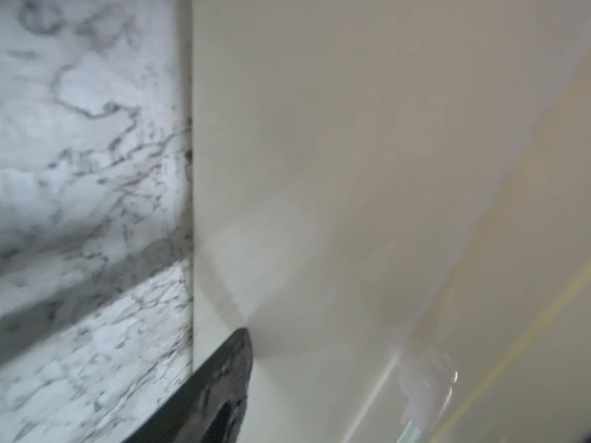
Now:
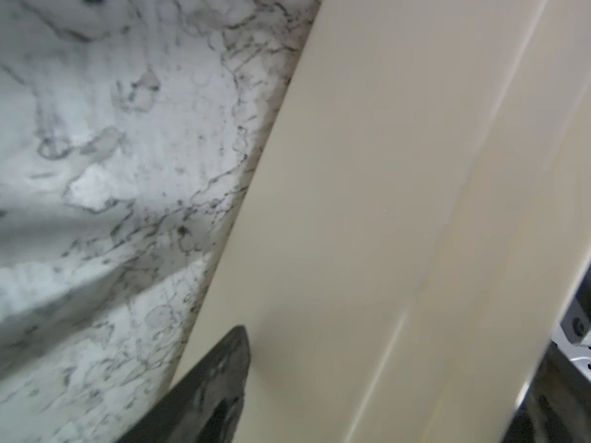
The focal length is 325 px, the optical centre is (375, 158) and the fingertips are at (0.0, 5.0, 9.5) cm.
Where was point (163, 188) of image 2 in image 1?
[171, 101]
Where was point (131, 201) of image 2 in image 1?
[135, 109]
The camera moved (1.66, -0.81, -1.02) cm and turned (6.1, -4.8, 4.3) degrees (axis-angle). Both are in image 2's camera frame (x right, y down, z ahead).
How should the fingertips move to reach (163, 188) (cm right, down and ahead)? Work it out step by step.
Match in image 1: (171, 101)
Lens distortion: small
Corrected for the turn = (171, 101) rotated by (-6.1, 4.8, -4.3) degrees = (207, 151)
Shift in x = 207 - 163 = 44 px
Pixels from centre = 207 - 375 = -168 px
Depth = (focal length * move right - pixels from centre * move ahead) / shift = (325 * 1.66 - (-168) * (-1.02)) / 44 = (539.5 - 171.36) / 44 = 368.14 / 44 = 8.4 cm
Right of the camera = (x - centre x) * depth / focal length = (163 - 375) * 8.4 / 325 = -5.5 cm
Down from the camera = (y - centre y) * depth / focal length = (188 - 158) * 8.4 / 325 = 0.8 cm
Offset = (right, down, depth) - fingertips = (-5.5, 0.8, 8.4) - (0.0, 5.0, 9.5) = (-5.5, -4.2, -1.1) cm
Would the fingertips close on that exact spot? no
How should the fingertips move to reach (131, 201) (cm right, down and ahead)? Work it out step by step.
Match in image 1: (135, 109)
Lens distortion: small
Corrected for the turn = (135, 109) rotated by (-6.1, 4.8, -4.3) degrees = (175, 162)
Shift in x = 175 - 131 = 44 px
Pixels from centre = 175 - 375 = -200 px
Depth = (focal length * move right - pixels from centre * move ahead) / shift = (325 * 1.66 - (-200) * (-1.02)) / 44 = (539.5 - 204) / 44 = 335.5 / 44 = 7.6 cm
Right of the camera = (x - centre x) * depth / focal length = (131 - 375) * 7.6 / 325 = -5.7 cm
Down from the camera = (y - centre y) * depth / focal length = (201 - 158) * 7.6 / 325 = 1.0 cm
Offset = (right, down, depth) - fingertips = (-5.7, 1.0, 7.6) - (0.0, 5.0, 9.5) = (-5.7, -4.0, -1.9) cm
Would the fingertips close on that exact spot? no
